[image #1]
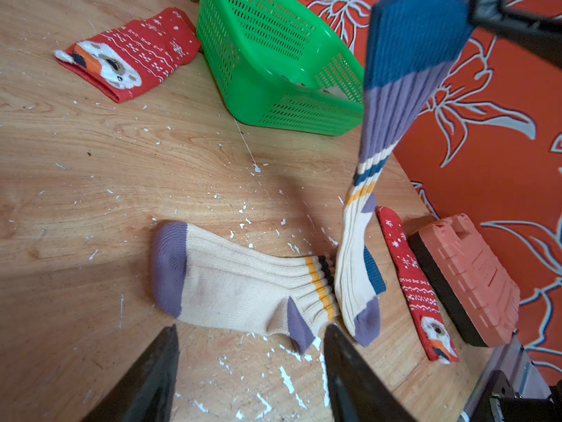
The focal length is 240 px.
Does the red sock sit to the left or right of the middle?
Right
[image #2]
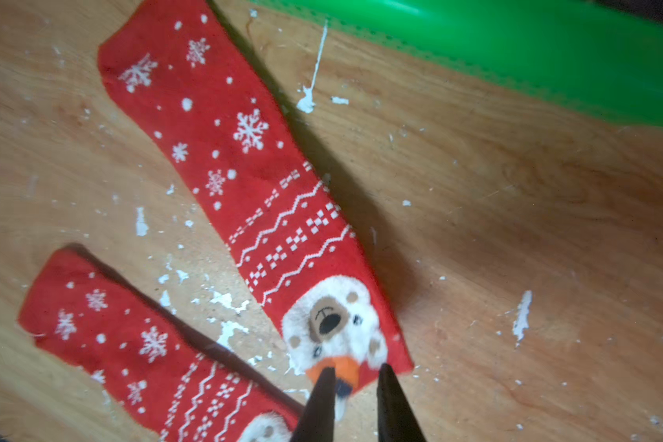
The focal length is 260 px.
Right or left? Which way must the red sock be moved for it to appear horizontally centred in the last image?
Right
